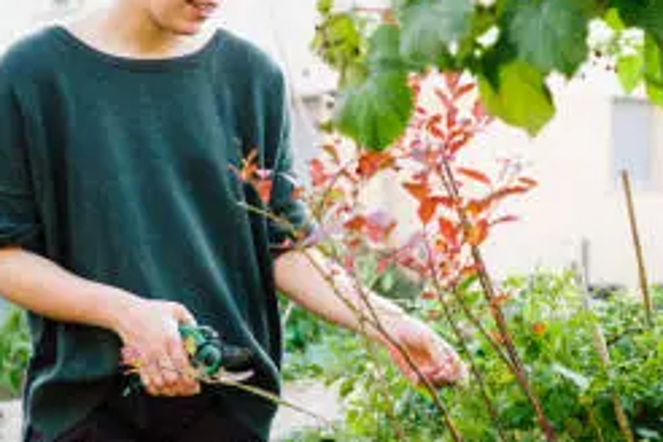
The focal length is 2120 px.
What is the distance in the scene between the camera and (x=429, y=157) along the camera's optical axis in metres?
3.12

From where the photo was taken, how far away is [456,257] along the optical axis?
3346 millimetres

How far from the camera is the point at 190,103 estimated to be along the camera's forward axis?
3.52m

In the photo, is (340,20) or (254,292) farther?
(254,292)

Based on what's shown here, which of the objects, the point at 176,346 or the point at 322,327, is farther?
the point at 322,327

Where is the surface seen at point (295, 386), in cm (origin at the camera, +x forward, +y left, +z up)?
(547, 9, -43)

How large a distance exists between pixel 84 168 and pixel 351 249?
505 mm

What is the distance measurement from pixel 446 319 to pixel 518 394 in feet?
1.00

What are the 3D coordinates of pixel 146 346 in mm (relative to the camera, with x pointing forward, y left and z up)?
(3152, 271, -184)

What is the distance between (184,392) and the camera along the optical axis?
3.19 meters

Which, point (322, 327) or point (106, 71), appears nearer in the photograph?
point (106, 71)

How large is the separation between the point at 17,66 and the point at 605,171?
21.9 metres

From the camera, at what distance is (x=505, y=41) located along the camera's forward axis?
75.7 inches

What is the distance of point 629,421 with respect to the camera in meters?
3.49

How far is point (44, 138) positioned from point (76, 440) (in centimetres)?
48

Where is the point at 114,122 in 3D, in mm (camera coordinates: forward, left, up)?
(3449, 349, 159)

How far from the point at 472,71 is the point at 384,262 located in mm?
1297

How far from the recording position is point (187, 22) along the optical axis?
3.47m

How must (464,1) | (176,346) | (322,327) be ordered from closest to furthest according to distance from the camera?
(464,1), (176,346), (322,327)

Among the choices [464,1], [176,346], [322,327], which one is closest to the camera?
[464,1]

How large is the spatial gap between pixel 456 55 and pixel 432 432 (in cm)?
155

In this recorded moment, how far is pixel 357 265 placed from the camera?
138 inches

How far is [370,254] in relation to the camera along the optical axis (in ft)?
10.7
